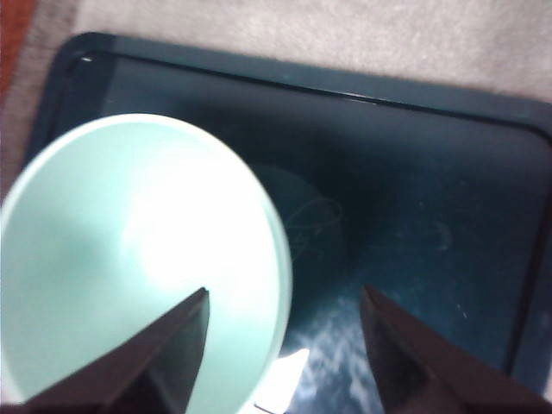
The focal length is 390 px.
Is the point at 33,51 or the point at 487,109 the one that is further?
the point at 33,51

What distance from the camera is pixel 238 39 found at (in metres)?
0.193

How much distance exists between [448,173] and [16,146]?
23.6 centimetres

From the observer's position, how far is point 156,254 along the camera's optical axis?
188 mm

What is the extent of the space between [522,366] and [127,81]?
22.2 centimetres

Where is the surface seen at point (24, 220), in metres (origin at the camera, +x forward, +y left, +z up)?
(0.153, 0.101, -0.006)

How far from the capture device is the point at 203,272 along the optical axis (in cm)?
18.2

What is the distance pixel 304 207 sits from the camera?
0.175 metres

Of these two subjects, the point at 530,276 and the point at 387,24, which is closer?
the point at 530,276

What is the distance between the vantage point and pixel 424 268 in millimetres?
159

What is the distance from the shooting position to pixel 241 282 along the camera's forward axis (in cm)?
17.5

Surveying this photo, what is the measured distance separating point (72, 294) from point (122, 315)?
0.025m

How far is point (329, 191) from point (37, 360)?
0.136 m

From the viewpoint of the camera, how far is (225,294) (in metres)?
0.177

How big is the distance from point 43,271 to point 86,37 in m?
0.131

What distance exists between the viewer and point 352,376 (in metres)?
0.164

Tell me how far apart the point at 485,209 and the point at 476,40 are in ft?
0.231

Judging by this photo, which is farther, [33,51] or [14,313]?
[33,51]

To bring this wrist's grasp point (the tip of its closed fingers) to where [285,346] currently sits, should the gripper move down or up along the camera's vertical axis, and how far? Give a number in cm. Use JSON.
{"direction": "down", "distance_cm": 3.3}

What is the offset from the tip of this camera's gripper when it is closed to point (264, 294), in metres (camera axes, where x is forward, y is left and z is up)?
(0.045, 0.009, -0.009)

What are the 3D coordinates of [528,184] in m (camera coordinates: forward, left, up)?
(0.151, -0.095, 0.008)

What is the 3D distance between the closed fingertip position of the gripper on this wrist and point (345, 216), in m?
0.059

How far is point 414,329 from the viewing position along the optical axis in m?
0.092

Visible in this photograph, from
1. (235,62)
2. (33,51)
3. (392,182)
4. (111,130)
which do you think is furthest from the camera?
(33,51)

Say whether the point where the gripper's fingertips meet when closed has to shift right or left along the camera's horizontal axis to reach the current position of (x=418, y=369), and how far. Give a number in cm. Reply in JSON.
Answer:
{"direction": "right", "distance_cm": 2.7}

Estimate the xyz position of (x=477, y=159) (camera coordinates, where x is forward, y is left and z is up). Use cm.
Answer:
(15.6, -7.8, 1.9)

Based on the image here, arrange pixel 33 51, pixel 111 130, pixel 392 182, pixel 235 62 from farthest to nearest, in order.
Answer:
pixel 33 51 > pixel 235 62 > pixel 392 182 > pixel 111 130
